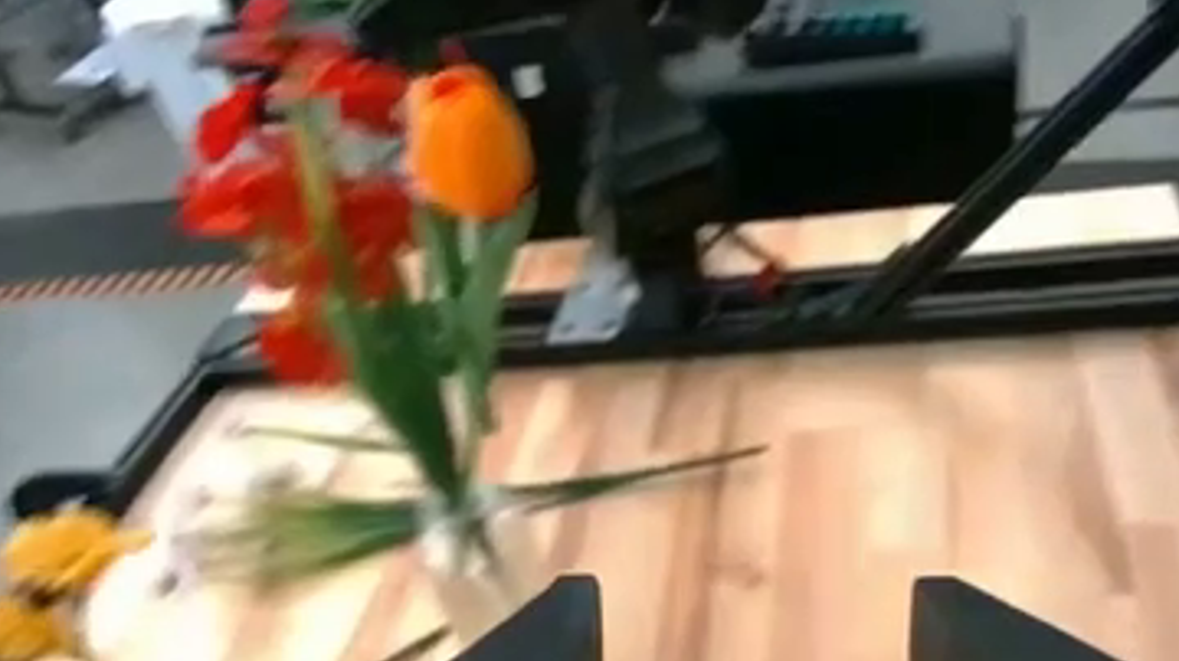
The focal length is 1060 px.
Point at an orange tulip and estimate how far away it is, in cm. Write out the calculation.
Position in the image: (466, 148)
Endpoints: (468, 67), (468, 217)
Span in pixels = 217 - 67 = 150 px
Real span ~ 4.3 cm
Depth = focal length * real span / span in pixels = 1060 * 4.3 / 150 = 30.4 cm
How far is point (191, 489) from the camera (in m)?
0.717
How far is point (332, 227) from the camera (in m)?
0.343
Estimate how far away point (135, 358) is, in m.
2.606
